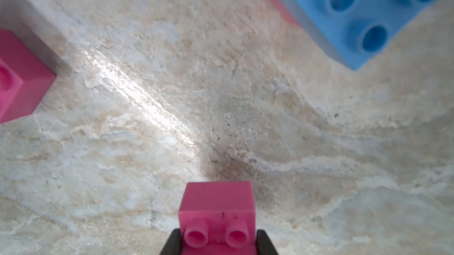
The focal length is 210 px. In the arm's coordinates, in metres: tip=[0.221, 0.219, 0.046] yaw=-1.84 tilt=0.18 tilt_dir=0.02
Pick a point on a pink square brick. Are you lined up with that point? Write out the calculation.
Pink square brick: pixel (217, 209)
Spot straight below the gripper: (225, 240)
Gap right in the picture: about -0.003 m
Gap up in the picture: about 0.020 m
Picture right, in the arm's axes = (cos(yaw), sin(yaw)) = (cos(-1.84), sin(-1.84)) = (-0.266, -0.964)
Picture up, in the arm's axes = (-sin(yaw), cos(yaw)) = (0.964, -0.266)
Move = gap right * picture right + gap up * picture up = -0.003 * (-0.266, -0.964) + 0.020 * (0.964, -0.266) = (0.020, -0.002) m
Goal = tip + move = (0.221, 0.219) + (0.020, -0.002) = (0.241, 0.217) m
Length of the move = sqrt(0.020^2 + (-0.002)^2) = 0.02010 m
Lined up (within 0.02 m)? 0.02010 >= 0.02, so no
